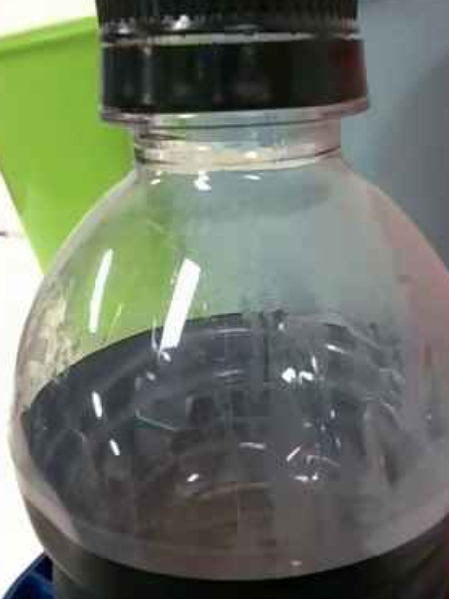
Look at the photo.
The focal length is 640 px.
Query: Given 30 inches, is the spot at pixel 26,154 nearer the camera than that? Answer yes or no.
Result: Yes.
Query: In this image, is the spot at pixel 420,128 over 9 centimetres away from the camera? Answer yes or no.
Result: Yes.
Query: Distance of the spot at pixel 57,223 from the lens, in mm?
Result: 380 millimetres.
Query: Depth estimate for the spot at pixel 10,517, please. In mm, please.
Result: 353 millimetres.
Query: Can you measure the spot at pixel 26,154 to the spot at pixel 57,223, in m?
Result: 0.042 metres.
